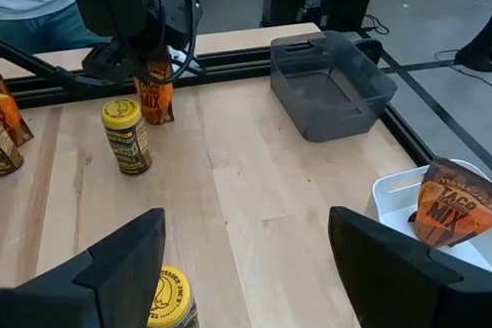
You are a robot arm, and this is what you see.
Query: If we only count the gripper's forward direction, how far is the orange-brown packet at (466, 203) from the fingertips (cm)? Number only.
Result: 20.4
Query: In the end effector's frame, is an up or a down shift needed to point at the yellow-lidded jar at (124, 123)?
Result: down
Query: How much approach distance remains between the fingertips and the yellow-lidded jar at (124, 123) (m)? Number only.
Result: 0.296
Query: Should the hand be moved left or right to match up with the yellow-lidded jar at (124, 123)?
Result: left
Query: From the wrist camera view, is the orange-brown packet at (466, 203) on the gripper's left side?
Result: no
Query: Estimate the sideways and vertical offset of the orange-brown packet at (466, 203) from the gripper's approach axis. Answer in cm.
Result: 25.1 right and 10.2 down
